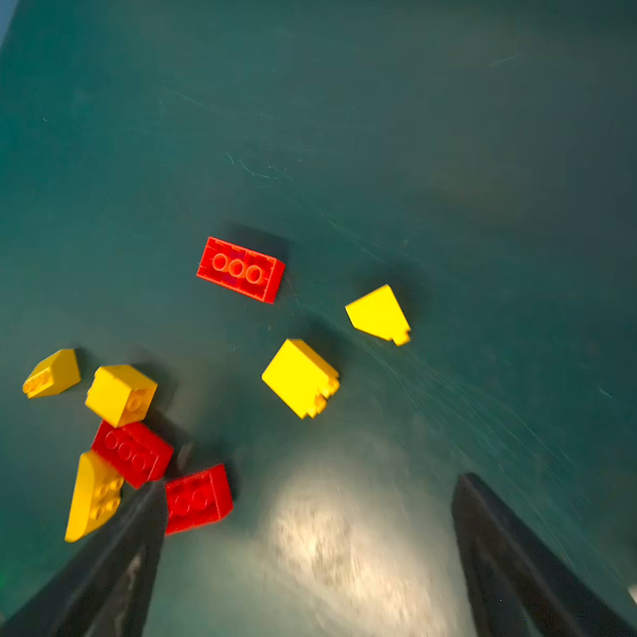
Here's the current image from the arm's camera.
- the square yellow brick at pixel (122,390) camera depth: 28.4 centimeters.
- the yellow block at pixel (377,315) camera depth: 22.4 centimeters.
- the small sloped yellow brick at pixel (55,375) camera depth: 31.9 centimeters.
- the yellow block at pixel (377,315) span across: 2.7 centimeters.
